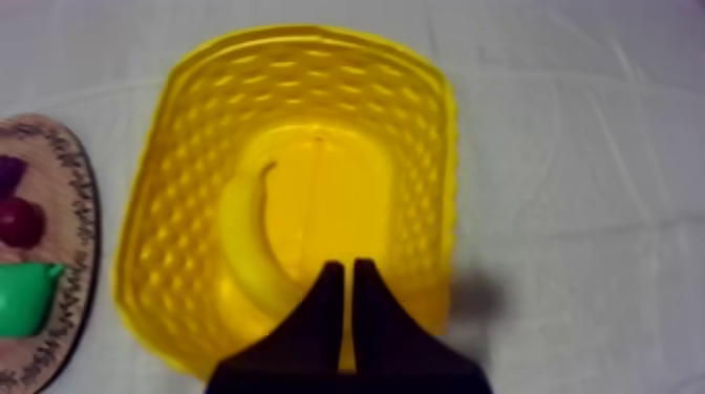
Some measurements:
(1) Which is the far one, the spot at x=575, y=247 or the spot at x=196, y=246? Reply in plain English.
Solution: The spot at x=575, y=247 is deeper.
(2) how far away is the yellow basket at x=189, y=126 from the camera in this shot
Reply in plain English.
Solution: Somewhere near 25.9cm.
(3) Who is nearer to the camera, the spot at x=85, y=172 or the spot at x=451, y=176? Reply in plain English.
Solution: The spot at x=451, y=176 is closer to the camera.
(4) How far apart are the yellow basket at x=189, y=126 and the spot at x=85, y=172 in real space, point to point? Reply in plain English.
Solution: Best guess: 14.2cm.
(5) Check: the banana at x=249, y=243 nearer than 60cm to camera? Write 1 for yes and 0 for no.
Solution: 1
